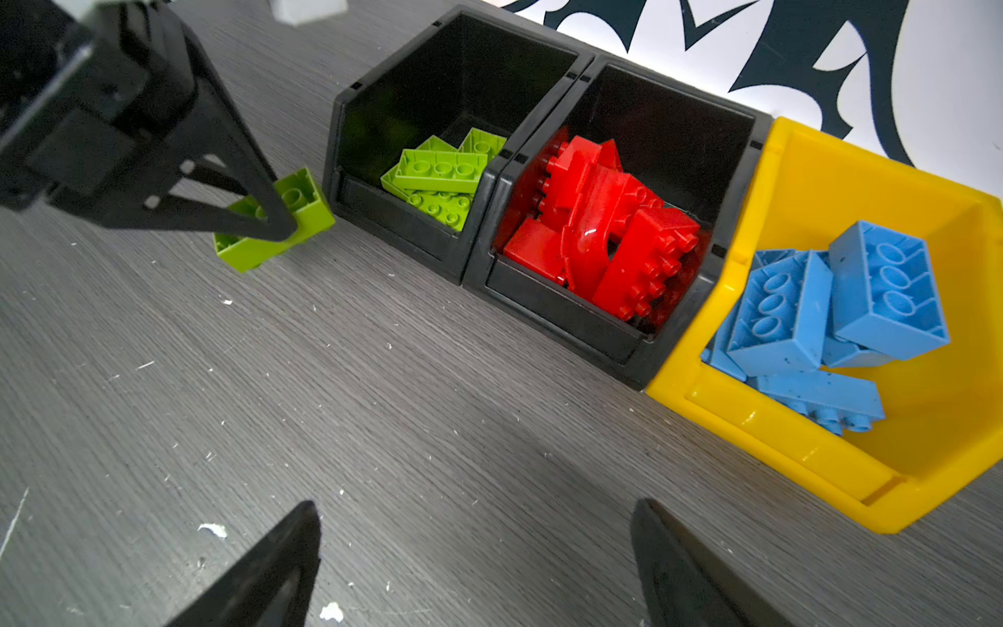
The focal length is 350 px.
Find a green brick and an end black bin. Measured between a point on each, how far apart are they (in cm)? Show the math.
Green brick: at (430, 171), depth: about 24.9 cm
End black bin: at (691, 138), depth: about 24.6 cm
Gap across the image: about 18.5 cm
Depth gap = 24.9 - 24.6 = 0.3 cm
Distance = sqrt(gap across the image^2 + depth gap^2) = sqrt(18.5^2 + 0.3^2) = 18.5 cm
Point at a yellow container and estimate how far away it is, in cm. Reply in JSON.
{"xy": [886, 473], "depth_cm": 15.5}
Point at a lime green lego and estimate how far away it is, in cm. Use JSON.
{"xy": [245, 253], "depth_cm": 20.3}
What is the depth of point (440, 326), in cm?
24.1
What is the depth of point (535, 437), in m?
0.208
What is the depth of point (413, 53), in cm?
25.5
